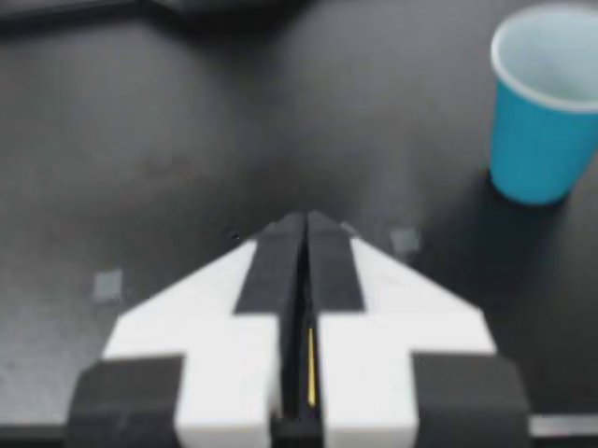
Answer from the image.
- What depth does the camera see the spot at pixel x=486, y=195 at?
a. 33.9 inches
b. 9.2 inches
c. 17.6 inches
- c
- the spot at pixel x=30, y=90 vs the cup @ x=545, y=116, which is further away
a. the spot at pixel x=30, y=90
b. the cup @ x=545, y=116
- a
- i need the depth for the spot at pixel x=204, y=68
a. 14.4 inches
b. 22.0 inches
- b
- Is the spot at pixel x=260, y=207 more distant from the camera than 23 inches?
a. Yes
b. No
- b
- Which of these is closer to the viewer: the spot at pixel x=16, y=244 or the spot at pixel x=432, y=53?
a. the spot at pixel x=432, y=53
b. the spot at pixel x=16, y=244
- b
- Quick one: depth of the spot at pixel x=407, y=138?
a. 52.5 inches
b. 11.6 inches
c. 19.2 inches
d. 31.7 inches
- c
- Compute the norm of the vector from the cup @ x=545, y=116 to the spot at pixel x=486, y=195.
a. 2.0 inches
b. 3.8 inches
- b
